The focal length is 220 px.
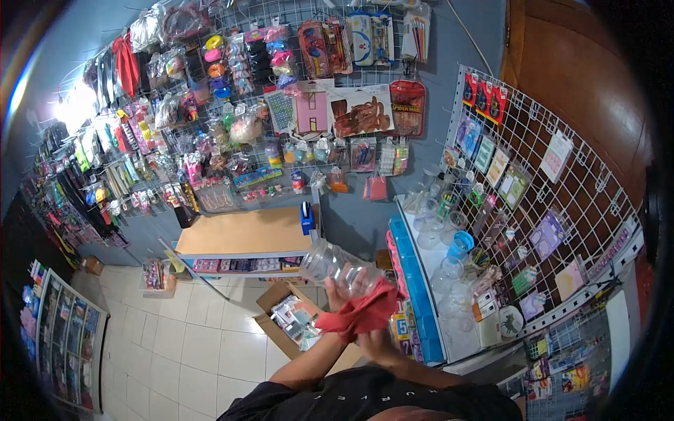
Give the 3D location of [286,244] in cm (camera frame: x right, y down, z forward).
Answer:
(-24.8, 17.0, 119.9)

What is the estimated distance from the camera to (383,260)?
62.35 inches

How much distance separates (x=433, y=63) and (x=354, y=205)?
84.1cm

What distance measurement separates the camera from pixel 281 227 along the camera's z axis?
1.188m

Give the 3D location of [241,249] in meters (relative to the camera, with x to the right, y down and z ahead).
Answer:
(-0.523, 0.206, 1.188)

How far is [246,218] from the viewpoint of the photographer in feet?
3.788

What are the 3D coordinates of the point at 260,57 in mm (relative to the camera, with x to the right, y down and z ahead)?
(-250, -561, 593)

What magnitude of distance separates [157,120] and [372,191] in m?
1.072

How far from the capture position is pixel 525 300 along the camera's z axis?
45.8 centimetres

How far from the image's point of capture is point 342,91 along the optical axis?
730 millimetres

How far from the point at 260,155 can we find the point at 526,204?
3.702 ft

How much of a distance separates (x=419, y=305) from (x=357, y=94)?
93.1cm

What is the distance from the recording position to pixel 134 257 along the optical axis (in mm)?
1519

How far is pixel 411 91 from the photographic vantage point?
0.716m

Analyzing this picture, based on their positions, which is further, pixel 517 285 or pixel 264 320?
pixel 264 320

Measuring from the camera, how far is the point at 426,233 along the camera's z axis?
35.80 inches

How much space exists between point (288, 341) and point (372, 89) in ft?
3.671

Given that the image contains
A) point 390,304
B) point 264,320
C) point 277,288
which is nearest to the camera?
point 390,304

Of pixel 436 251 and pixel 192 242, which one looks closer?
pixel 436 251

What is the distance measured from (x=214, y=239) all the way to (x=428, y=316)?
3.987 ft

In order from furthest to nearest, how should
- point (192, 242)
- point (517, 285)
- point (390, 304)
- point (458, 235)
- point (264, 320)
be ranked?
point (192, 242), point (264, 320), point (458, 235), point (517, 285), point (390, 304)

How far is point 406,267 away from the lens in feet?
3.417

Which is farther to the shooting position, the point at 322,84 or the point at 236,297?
the point at 236,297
